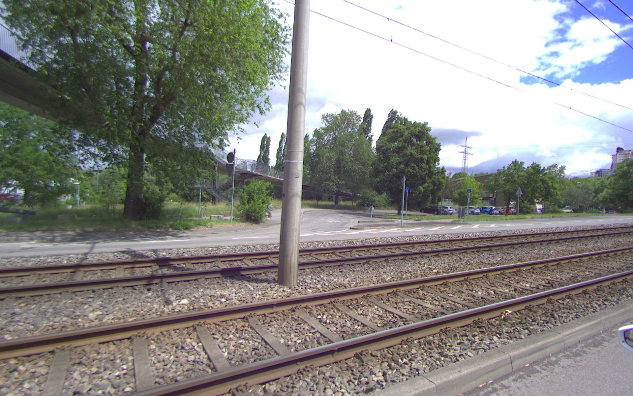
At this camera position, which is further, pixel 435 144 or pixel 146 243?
pixel 435 144

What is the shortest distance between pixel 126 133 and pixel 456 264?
12.1 metres

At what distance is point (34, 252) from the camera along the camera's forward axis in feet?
21.7

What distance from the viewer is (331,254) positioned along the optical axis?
28.5 ft

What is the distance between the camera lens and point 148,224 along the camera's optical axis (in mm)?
14438

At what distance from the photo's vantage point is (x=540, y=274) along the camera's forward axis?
7045mm

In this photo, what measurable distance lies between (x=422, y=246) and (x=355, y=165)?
37177 mm

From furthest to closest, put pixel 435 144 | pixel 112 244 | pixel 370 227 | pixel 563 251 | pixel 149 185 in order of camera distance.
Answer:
pixel 435 144, pixel 370 227, pixel 149 185, pixel 563 251, pixel 112 244

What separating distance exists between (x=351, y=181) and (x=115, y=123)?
40.9 m

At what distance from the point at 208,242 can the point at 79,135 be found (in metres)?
8.78

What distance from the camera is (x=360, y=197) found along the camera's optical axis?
56645 millimetres

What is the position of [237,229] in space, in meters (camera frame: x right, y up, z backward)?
(-3.84, -1.32, -15.34)

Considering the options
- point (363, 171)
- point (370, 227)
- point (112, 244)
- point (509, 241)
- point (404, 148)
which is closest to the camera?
point (112, 244)

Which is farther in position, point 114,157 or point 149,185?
point 149,185

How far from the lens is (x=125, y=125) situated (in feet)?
41.6

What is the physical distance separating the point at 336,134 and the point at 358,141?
373cm

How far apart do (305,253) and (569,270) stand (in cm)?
636

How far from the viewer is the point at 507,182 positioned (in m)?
44.9

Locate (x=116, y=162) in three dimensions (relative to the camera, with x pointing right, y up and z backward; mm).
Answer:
(-8372, 1491, -13433)

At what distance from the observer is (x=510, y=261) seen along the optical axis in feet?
25.2

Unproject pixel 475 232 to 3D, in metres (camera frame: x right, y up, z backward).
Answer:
(6.62, -1.32, -13.76)

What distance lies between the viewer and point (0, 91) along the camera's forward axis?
1477cm

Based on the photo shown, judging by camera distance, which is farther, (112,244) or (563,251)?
(563,251)
